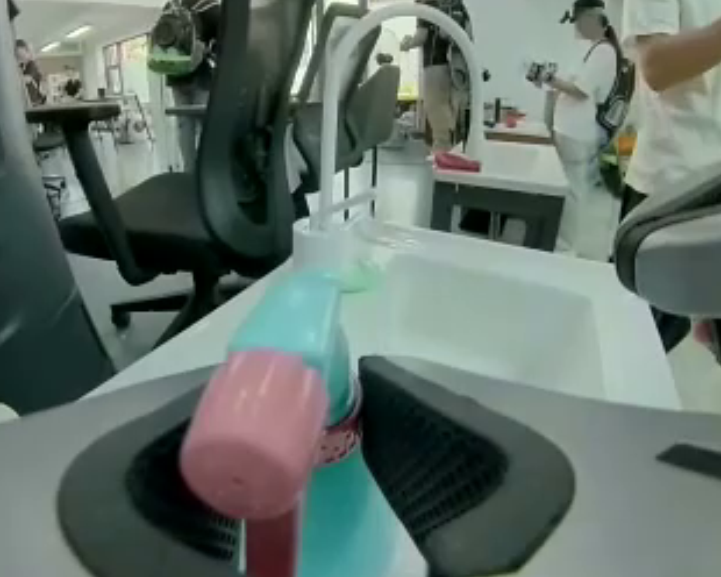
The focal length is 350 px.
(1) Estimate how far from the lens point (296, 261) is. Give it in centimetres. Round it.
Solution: About 38 cm
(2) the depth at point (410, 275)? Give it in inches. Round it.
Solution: About 22 in
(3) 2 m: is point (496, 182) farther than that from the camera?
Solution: Nope
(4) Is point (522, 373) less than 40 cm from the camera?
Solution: Nope
